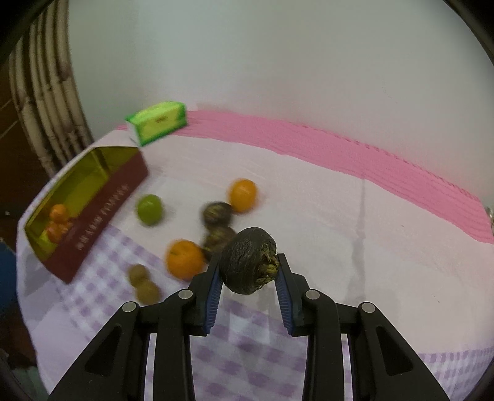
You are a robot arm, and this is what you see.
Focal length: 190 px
Prompt: In a selfie-style mirrored version of this photo, is the green fruit at (148, 208) on the right side?
[a] yes
[b] no
Response: a

Prompt: Should the photographer's focus distance for the dark fruit at (247, 265) be set farther or nearer compared with that for the green fruit at (148, 208)?
[a] farther
[b] nearer
Response: b

Prompt: Should I tell a person facing the camera to turn to their right from the green fruit at (148, 208) to find the dark fruit at (247, 265)?
[a] no
[b] yes
Response: a

Prompt: With y growing downward, would a filter keeping objects whose y is smaller than the y of the dark fruit at (247, 265) keep the green tissue pack?
[a] yes
[b] no
Response: a

Prompt: Switching sharp focus from the dark fruit at (247, 265) to the green fruit at (148, 208), should the focus distance move farther or nearer?
[a] farther
[b] nearer
Response: a

Prompt: Sweeping the dark fruit at (247, 265) closer to the green tissue pack: fingers go on which side of the dark fruit at (247, 265), left or right, in the camera view?
[a] right
[b] left
Response: a

